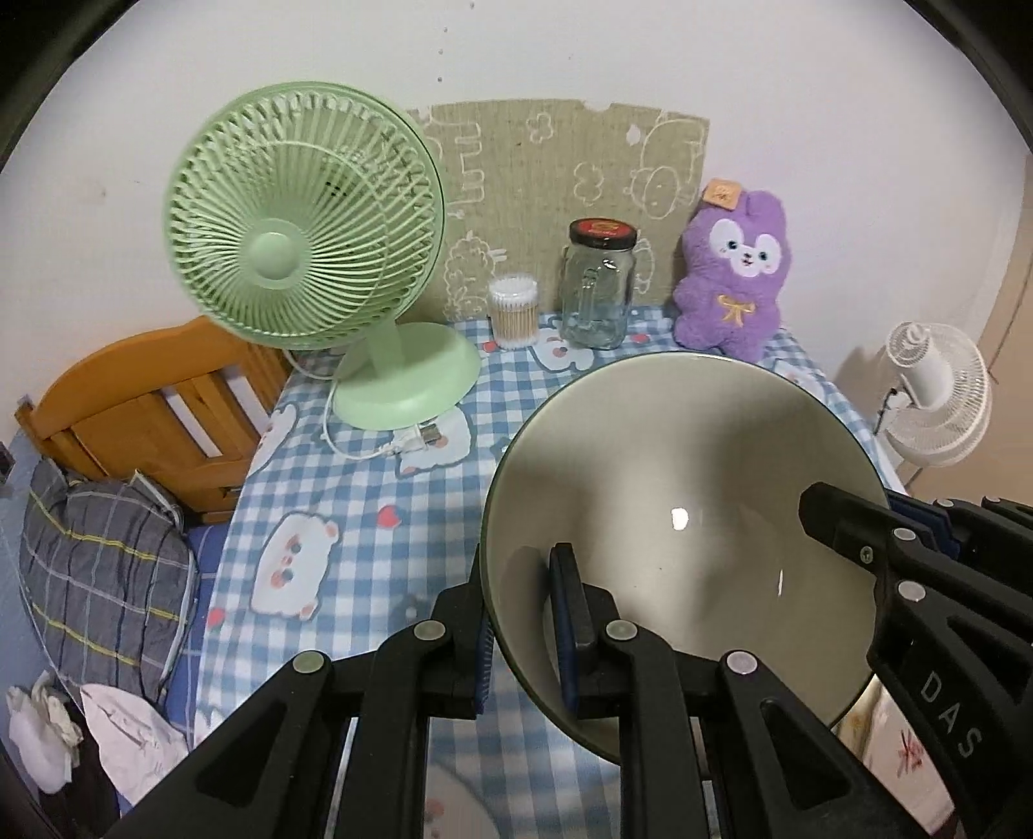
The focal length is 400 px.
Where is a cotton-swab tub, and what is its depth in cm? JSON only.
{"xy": [512, 313], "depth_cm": 41.0}
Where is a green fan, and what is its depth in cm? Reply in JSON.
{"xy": [303, 219], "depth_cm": 17.6}
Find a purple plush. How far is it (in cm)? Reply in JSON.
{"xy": [733, 272], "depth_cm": 36.4}
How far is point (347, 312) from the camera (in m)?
0.248
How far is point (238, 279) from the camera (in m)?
0.195
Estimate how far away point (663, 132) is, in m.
0.319
